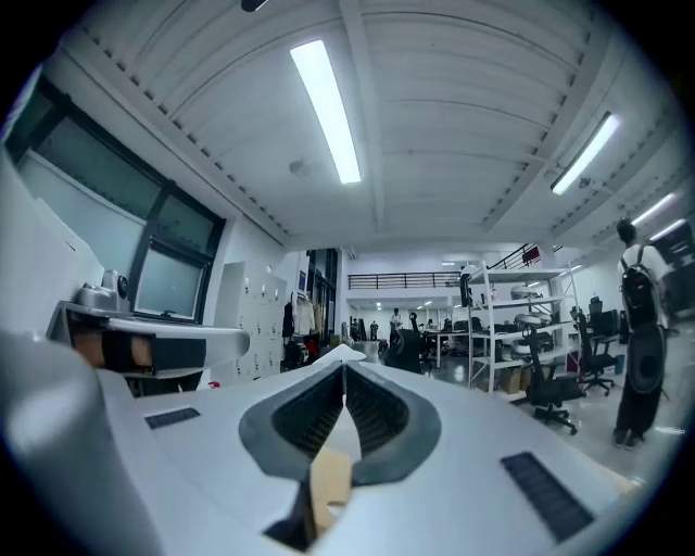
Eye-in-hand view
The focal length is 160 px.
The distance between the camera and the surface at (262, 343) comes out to 5.9 ft.
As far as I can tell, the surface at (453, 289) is 14.1 ft from the camera.
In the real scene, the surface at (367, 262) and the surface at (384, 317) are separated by 6.1 ft, point to point.
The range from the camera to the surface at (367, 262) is 16.3 ft.
